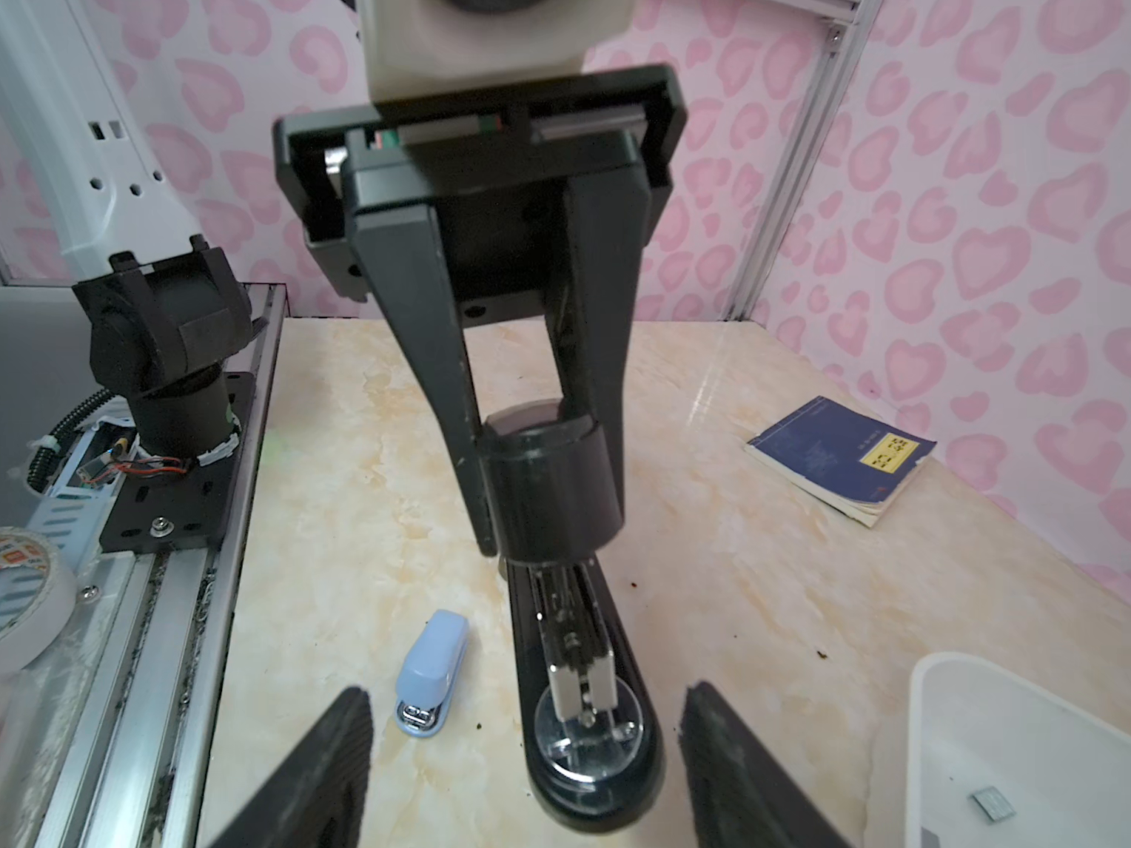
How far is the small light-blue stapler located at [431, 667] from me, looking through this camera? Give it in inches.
10.2 inches
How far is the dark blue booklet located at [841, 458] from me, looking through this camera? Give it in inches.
20.2 inches
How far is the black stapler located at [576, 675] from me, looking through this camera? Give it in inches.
4.5 inches
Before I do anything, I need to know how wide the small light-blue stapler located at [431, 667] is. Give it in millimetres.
29 millimetres
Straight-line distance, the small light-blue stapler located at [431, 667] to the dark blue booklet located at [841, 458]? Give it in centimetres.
46.2 centimetres
